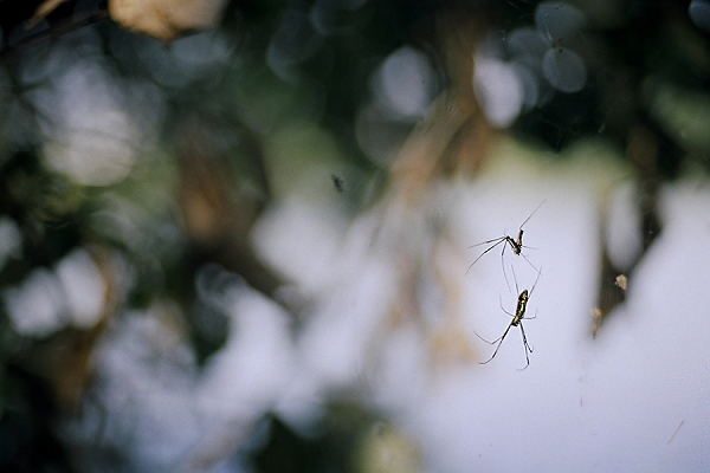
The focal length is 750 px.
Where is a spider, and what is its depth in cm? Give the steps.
Pixel: (515, 322)
Edge pixels: (485, 363), (539, 271)
Span in the image = √((539 − 485)² + (363 − 271)²) = 107 px
Actual span ≈ 8.0 cm
Distance from the camera = focal length × actual span / span in the image = 750 × 8.0 / 107 = 56.1 cm
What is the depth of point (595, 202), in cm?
62.1
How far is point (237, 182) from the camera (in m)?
0.701
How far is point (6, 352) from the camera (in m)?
0.750
